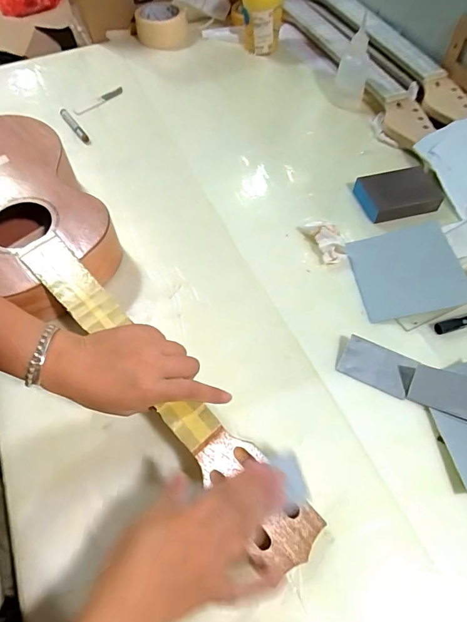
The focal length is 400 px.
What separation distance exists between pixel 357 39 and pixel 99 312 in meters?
0.62

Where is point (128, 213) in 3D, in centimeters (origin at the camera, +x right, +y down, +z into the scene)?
(-14.7, -13.8, 56.4)

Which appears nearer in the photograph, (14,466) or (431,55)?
(14,466)

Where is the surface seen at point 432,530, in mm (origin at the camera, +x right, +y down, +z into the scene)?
(176, 194, 355)

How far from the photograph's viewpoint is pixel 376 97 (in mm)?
672

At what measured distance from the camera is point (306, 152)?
2.122 ft

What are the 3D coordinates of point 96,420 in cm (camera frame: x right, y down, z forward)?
(-14.0, 11.2, 41.1)

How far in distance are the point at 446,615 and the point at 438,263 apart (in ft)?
1.19

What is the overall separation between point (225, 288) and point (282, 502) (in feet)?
0.83

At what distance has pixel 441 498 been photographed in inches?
14.49

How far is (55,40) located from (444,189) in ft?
3.30

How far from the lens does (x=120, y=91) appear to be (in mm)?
731

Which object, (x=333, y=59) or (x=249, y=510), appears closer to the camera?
(x=249, y=510)

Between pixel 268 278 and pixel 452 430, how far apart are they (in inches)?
10.16

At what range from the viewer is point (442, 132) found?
580mm

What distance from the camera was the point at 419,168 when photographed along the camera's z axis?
56.4 cm

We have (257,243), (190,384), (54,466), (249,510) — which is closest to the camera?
(249,510)

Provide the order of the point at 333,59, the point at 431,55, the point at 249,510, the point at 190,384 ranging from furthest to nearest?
the point at 333,59, the point at 431,55, the point at 190,384, the point at 249,510

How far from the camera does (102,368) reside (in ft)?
1.14

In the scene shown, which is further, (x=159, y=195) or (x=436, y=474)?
(x=159, y=195)

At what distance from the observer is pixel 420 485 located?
0.38 metres

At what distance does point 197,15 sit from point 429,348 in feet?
2.66

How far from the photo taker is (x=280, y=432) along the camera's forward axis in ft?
1.31
